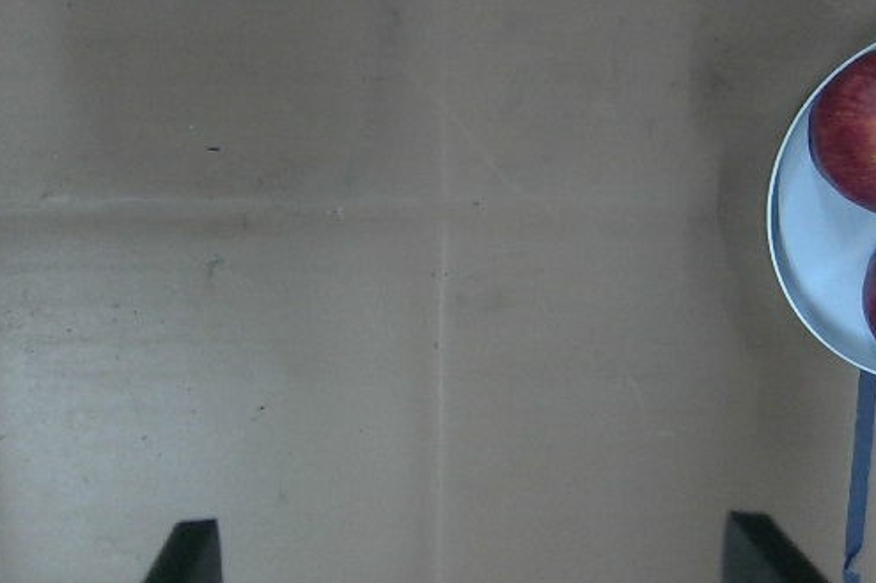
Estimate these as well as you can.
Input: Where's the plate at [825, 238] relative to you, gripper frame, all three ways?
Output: 0.202 m to the right, 0.032 m up and 0.271 m forward.
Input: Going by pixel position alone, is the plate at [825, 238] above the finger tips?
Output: Yes.
